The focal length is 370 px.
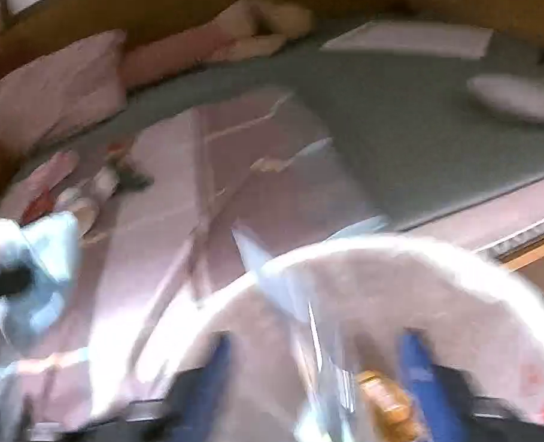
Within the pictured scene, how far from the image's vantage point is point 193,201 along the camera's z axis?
52.2 centimetres

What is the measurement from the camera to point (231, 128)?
0.69m

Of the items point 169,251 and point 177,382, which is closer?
point 177,382

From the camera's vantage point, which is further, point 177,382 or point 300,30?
point 300,30

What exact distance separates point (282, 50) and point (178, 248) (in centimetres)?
94.2

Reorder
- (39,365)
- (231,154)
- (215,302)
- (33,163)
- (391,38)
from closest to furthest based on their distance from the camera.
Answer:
(215,302)
(39,365)
(231,154)
(33,163)
(391,38)

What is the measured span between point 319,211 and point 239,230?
99 millimetres

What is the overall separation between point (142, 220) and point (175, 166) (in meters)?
0.14

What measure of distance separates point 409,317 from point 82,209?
485mm

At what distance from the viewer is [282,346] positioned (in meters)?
0.29

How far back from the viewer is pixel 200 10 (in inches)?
54.54

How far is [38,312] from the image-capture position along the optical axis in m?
0.19

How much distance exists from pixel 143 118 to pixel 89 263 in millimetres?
547

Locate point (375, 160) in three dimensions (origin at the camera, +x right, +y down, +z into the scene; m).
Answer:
(0.146, -0.087, 0.506)

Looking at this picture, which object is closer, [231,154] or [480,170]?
[480,170]

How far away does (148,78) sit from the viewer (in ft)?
3.83

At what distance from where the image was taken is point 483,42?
0.94 metres

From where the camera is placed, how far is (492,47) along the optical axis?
35.21 inches

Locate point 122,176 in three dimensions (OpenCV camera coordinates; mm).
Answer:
(-259, -78, 595)

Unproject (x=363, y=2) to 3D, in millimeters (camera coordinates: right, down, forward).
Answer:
(391, -1037, 1474)

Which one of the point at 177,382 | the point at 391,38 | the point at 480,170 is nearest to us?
the point at 177,382

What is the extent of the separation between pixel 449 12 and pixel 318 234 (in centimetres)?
139.7

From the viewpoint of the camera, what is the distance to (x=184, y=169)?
60.7 centimetres
